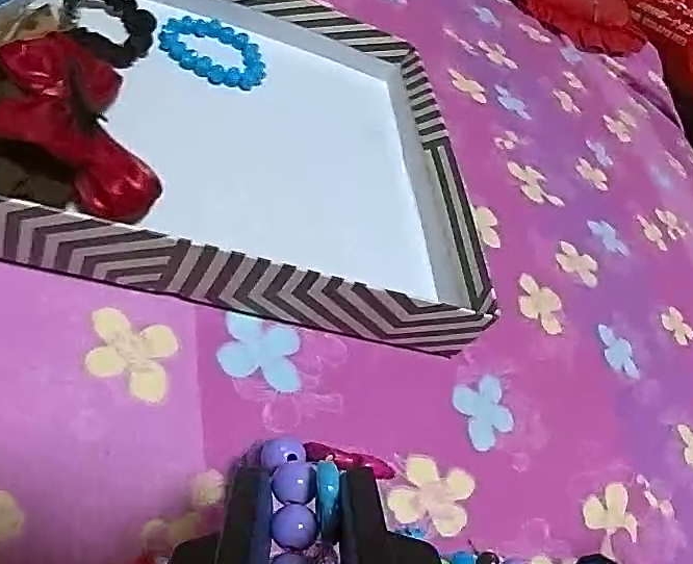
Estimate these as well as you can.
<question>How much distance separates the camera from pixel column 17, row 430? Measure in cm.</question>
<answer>~19.0 centimeters</answer>
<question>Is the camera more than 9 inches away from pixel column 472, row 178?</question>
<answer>Yes</answer>
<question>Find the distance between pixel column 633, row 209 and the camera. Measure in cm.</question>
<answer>~55.0 centimeters</answer>
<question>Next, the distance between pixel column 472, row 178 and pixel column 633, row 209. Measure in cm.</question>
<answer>~21.8 centimeters</answer>
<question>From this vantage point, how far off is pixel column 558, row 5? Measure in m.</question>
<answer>~0.771 meters</answer>
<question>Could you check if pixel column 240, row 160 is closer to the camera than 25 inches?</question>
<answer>Yes</answer>
